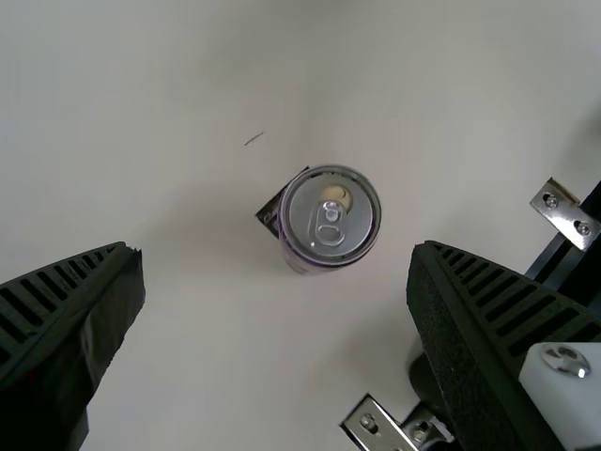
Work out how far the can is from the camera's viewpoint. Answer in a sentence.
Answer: Relative to the camera, the can sits at a depth of 19.6 centimeters.
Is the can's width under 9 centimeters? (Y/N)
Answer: Y.
